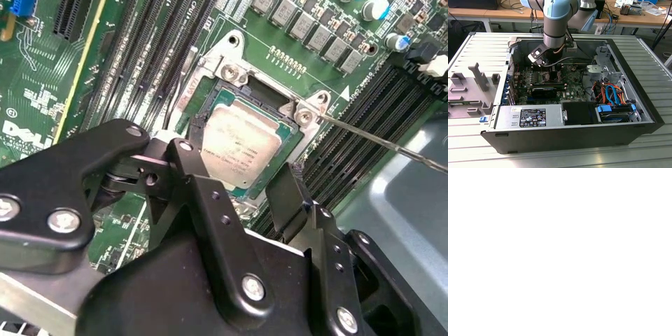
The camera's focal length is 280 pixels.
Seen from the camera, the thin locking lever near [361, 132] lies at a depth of 119 mm.
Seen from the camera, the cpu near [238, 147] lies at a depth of 151 mm.
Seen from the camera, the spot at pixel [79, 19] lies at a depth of 119 mm.
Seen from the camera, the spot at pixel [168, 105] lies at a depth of 144 mm.
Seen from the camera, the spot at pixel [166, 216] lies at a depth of 101 mm.
